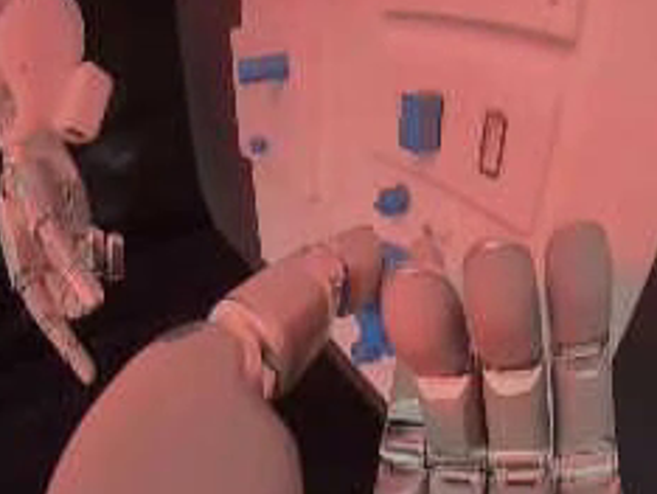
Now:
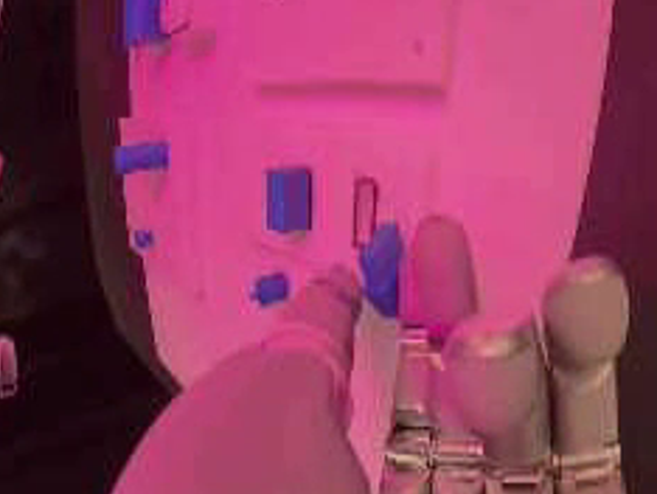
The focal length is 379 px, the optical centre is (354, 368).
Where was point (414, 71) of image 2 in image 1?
[547, 23]
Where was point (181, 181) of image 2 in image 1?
[301, 92]
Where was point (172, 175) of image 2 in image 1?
[292, 86]
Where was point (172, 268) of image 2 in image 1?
[287, 173]
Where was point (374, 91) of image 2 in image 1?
[507, 34]
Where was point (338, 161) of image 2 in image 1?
[469, 92]
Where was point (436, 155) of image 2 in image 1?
[562, 102]
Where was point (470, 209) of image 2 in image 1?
[589, 155]
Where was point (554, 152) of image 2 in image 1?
out of view
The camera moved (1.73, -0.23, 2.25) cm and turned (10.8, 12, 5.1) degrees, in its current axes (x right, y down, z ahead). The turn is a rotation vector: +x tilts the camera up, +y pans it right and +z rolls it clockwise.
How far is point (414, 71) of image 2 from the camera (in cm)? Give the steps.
In image 1: (547, 23)
Lens distortion: too large to triangulate
Depth by eye: about 11.7 cm
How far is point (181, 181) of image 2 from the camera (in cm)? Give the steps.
In image 1: (301, 92)
Lens distortion: too large to triangulate
Depth by eye: about 24.1 cm
